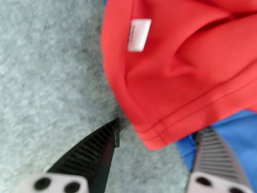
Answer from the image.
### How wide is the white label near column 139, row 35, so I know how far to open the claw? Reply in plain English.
The white label near column 139, row 35 measures 11 mm across.

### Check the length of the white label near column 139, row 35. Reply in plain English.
Taking its longest dimension, the white label near column 139, row 35 measures about 18 mm.

